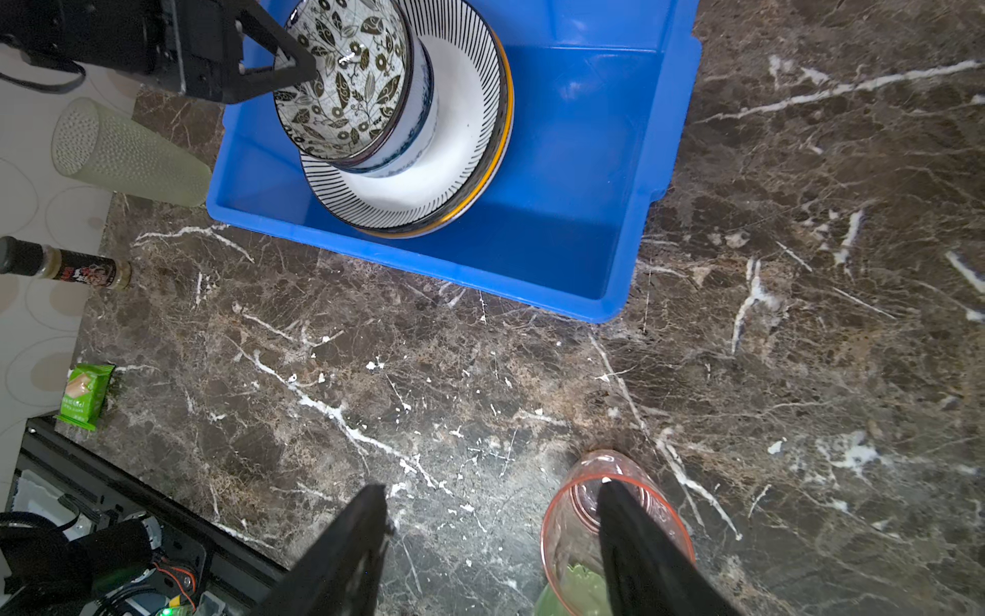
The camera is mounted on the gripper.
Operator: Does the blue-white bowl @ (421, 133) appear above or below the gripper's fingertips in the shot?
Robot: above
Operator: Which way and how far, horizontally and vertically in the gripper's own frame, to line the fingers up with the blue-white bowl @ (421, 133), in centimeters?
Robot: 5.1 cm to the left, 7.8 cm up
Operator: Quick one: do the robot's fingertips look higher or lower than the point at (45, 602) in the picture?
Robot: higher
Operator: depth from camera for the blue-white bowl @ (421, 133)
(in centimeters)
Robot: 26.5 cm
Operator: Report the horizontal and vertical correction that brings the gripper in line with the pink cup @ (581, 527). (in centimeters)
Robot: 7.5 cm to the right, 19.3 cm down
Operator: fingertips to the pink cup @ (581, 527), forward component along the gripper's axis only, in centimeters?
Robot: 11.4 cm
